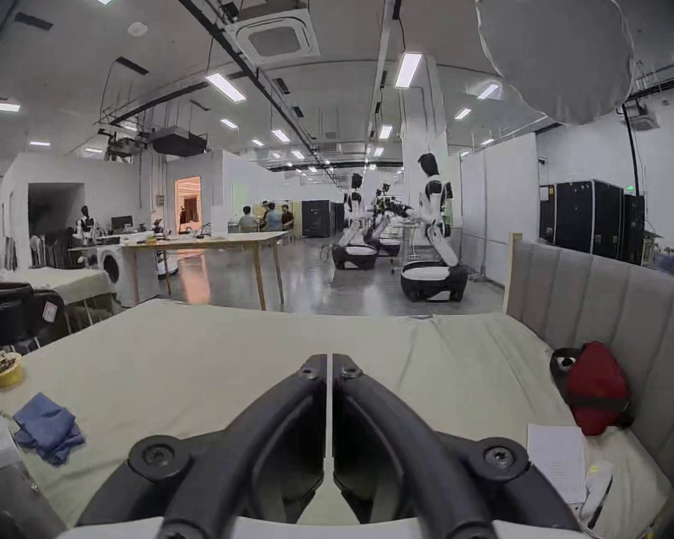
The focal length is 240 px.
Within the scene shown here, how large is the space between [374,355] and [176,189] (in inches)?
335.58

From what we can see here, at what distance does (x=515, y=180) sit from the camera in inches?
84.60

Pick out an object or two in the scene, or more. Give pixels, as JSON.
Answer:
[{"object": "red bag", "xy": [595, 387]}, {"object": "yellow cup", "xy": [9, 373]}, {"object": "grey padded headboard", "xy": [632, 324]}, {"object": "crumpled blue garment", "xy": [49, 427]}]

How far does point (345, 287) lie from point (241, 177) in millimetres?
6401

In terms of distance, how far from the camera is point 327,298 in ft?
9.026

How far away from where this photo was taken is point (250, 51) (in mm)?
2258

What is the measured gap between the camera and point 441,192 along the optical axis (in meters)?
2.151

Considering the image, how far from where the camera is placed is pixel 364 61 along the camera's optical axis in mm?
4815

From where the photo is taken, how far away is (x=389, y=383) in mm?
628

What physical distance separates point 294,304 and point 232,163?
6.310 metres

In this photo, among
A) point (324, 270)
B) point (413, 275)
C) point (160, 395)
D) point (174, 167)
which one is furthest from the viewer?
point (174, 167)

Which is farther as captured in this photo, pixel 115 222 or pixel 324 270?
pixel 115 222

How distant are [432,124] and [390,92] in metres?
2.287

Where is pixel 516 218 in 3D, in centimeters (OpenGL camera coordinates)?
(202.7, 54.1, -223.3)

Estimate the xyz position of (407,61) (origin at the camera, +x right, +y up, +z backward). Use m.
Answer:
(1.169, 3.274, -2.830)

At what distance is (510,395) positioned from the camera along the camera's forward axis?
1.591ft

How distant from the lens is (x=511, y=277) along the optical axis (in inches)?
37.14

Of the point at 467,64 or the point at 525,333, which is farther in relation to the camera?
the point at 467,64
